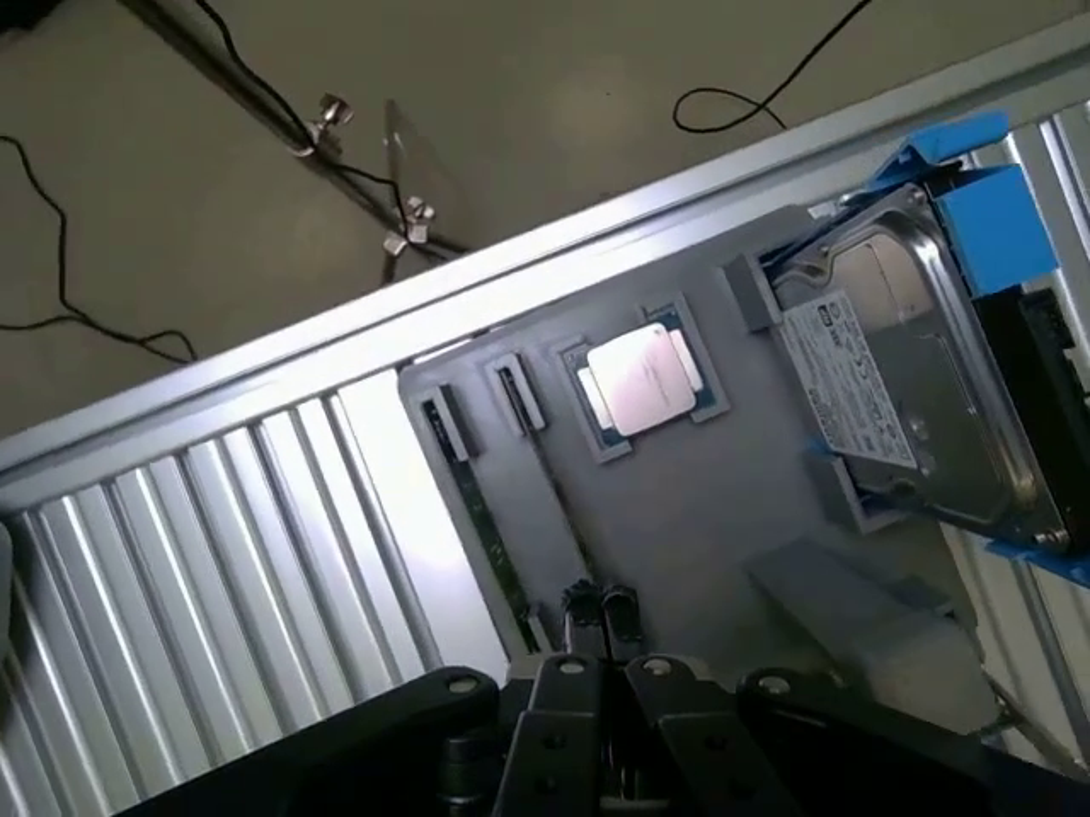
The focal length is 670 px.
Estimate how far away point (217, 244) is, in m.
1.18
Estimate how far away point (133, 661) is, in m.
0.33
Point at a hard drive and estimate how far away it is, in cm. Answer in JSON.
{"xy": [903, 394], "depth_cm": 19.8}
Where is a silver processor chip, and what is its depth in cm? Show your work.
Pixel: (641, 378)
Endpoints: (589, 401), (691, 358)
Span in the image = √((691 − 589)² + (401 − 358)²) = 111 px
True span ≈ 4.8 cm
Depth = focal length × true span ÷ span in the image = 670 × 4.8 ÷ 111 = 29.0 cm
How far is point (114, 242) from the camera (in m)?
1.18
